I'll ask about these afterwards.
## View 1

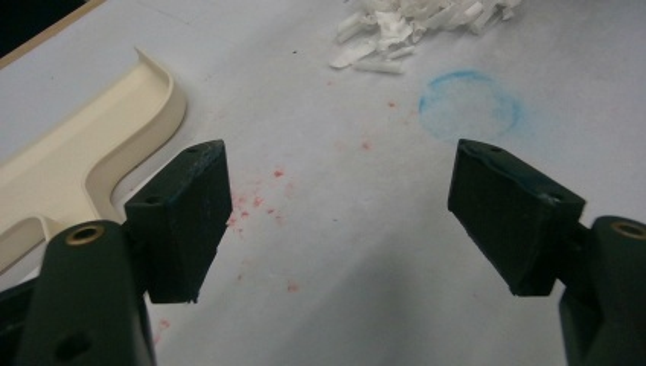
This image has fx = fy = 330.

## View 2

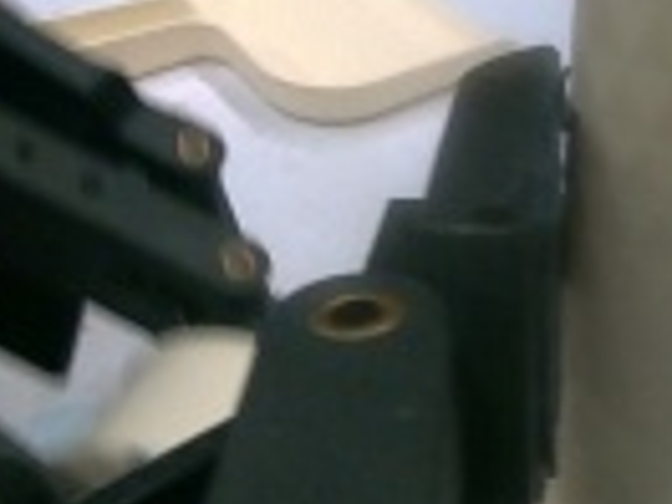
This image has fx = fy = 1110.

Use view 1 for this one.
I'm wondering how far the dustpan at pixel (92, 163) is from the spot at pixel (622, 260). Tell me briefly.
Close to 212 millimetres.

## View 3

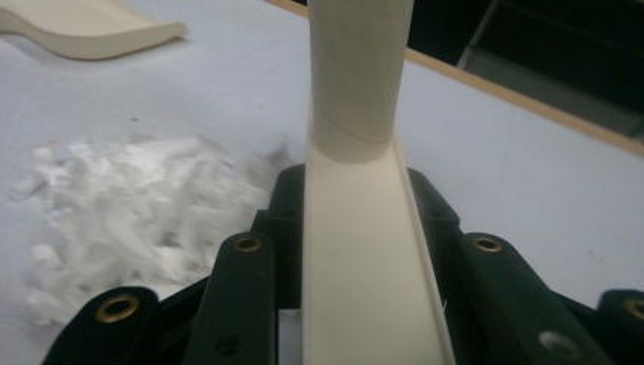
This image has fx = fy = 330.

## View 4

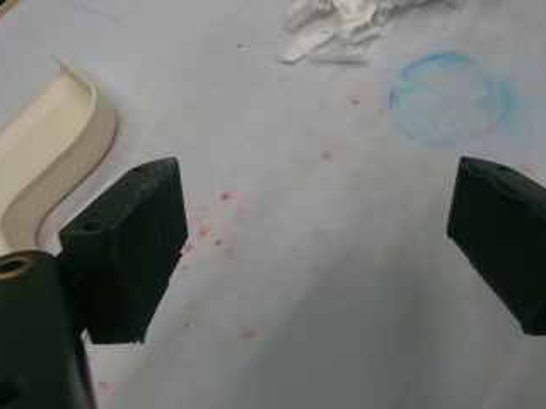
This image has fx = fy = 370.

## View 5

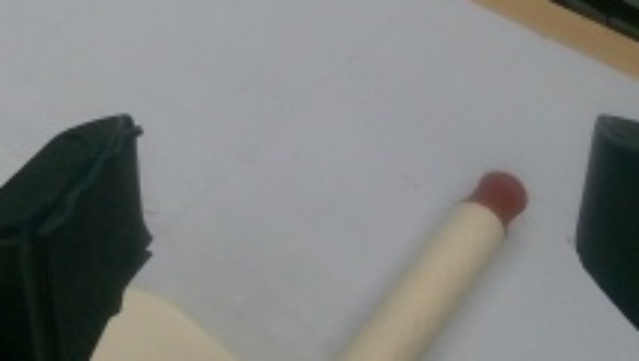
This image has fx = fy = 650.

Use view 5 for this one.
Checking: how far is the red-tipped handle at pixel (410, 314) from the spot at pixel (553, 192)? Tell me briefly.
Just about 117 millimetres.

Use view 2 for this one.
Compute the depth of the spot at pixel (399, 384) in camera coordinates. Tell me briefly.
Close to 68 millimetres.

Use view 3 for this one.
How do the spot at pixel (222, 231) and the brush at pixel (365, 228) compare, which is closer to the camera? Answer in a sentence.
That would be the brush at pixel (365, 228).

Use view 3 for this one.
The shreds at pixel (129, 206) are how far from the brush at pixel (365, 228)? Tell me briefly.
Roughly 131 millimetres in a straight line.

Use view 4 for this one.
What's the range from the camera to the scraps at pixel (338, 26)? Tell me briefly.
Around 180 millimetres.

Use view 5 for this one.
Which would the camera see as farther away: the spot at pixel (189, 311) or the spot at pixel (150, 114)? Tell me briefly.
Looks like the spot at pixel (150, 114).

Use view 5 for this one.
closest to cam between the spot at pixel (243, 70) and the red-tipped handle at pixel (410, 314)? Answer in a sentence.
That's the red-tipped handle at pixel (410, 314).

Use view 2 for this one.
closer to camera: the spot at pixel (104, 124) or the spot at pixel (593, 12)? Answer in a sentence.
The spot at pixel (593, 12) sits closer.

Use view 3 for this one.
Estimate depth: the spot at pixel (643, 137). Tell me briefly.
About 1276 millimetres.

